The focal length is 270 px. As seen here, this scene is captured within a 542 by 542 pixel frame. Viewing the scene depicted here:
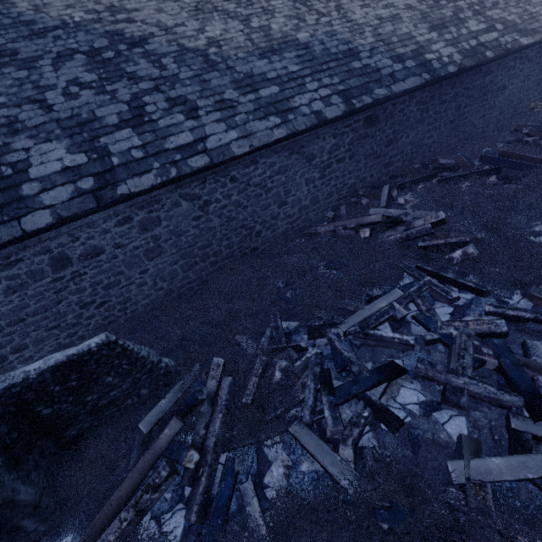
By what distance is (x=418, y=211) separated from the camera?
6785 mm

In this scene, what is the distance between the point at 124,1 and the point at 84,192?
18.2ft

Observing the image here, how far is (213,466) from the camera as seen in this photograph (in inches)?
134

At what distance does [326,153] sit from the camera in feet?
24.0

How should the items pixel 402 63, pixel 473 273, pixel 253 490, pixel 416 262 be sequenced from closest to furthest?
pixel 253 490 < pixel 473 273 < pixel 416 262 < pixel 402 63

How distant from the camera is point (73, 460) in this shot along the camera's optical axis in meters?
3.78

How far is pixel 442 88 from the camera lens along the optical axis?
8594 mm

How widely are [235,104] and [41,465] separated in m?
7.34

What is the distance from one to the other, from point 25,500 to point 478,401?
5502 mm

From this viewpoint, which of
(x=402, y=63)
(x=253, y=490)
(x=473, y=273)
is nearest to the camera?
(x=253, y=490)

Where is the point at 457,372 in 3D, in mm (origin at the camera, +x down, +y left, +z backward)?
(1349, -2488, -3611)

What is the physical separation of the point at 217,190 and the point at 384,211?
4.28 m

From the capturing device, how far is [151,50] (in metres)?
6.41

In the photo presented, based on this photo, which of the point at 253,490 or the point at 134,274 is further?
the point at 134,274

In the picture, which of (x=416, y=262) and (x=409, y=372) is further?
(x=416, y=262)

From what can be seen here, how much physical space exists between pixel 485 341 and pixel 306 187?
527 centimetres

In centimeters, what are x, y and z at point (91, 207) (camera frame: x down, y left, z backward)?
(-115, 327, -495)

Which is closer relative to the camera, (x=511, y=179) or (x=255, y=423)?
(x=255, y=423)

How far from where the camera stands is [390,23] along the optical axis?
853cm

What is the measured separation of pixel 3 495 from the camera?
9.44 feet

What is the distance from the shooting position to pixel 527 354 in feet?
12.0

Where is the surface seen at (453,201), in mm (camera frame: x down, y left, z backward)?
(-1824, -4764, -7074)

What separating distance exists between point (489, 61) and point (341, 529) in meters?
13.1
